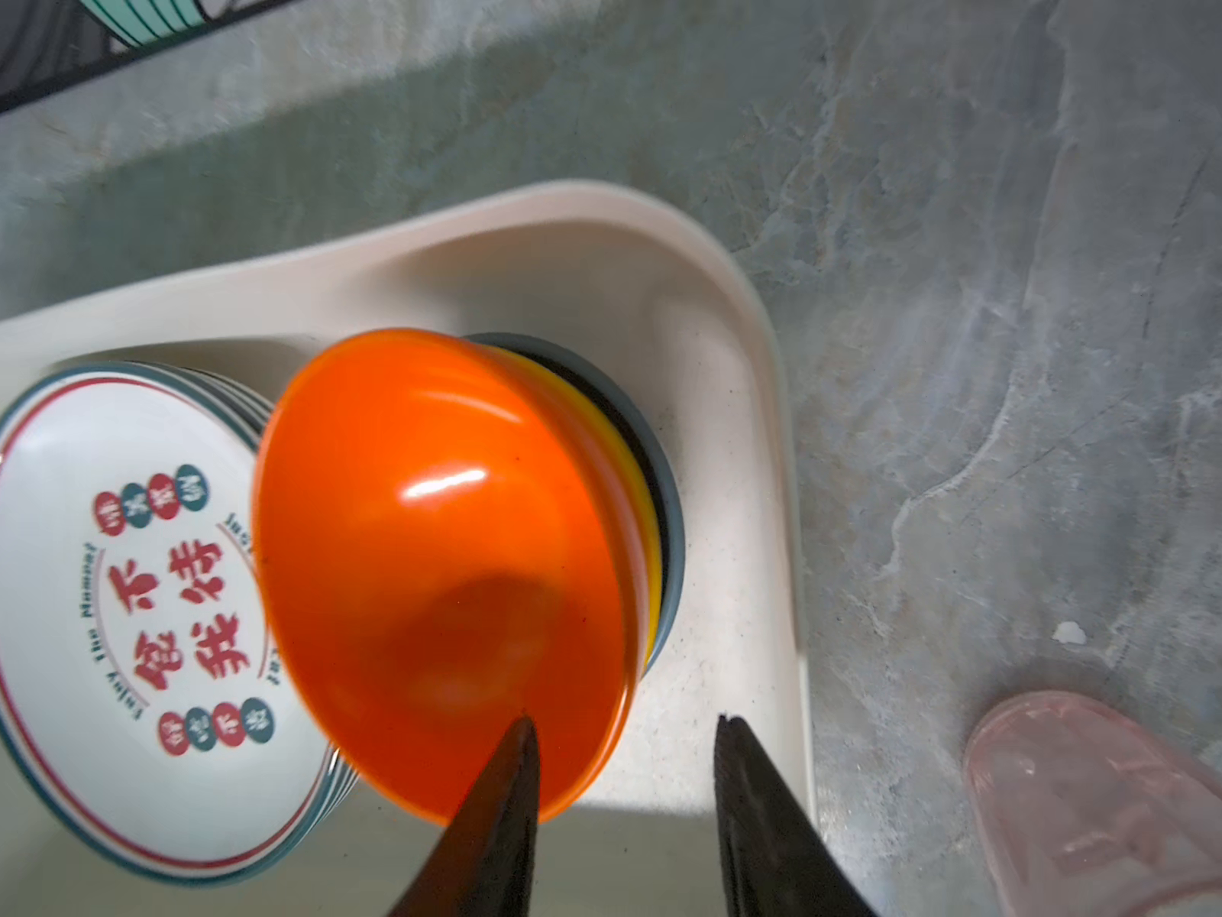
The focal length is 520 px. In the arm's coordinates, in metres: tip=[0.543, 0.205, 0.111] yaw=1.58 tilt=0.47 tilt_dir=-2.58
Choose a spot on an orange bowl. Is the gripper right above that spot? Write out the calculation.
Orange bowl: at (459, 533)
Spot straight below the gripper: (630, 717)
Offset right in the picture ~ -0.052 m
Offset up in the picture ~ 0.027 m
Picture right, in the arm's axes = (cos(yaw), sin(yaw)) = (cos(1.58), sin(1.58)) = (-0.009, 1.000)
Picture up, in the arm's axes = (-sin(yaw), cos(yaw)) = (-1.000, -0.009)
Move = offset right * picture right + offset up * picture up = -0.052 * (-0.009, 1.000) + 0.027 * (-1.000, -0.009) = (-0.027, -0.052) m
New position = tip + move = (0.543, 0.205) + (-0.027, -0.052) = (0.516, 0.153) m
Distance to move = sqrt((-0.027)**2 + (-0.052)**2) = 0.059 m
Lined up (within 0.02 m)? 0.059 >= 0.02, so no
